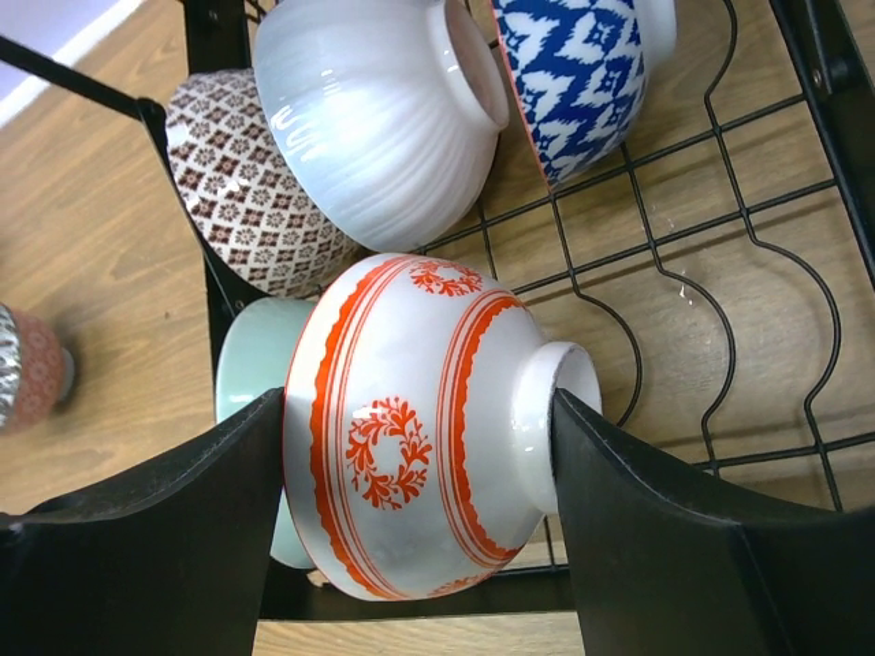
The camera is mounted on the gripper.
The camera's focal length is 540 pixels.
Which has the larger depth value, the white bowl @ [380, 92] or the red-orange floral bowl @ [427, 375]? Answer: Looks like the white bowl.
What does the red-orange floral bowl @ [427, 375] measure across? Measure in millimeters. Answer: Around 75 mm across.
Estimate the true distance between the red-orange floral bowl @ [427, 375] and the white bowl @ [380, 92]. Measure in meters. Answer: Around 0.112 m.
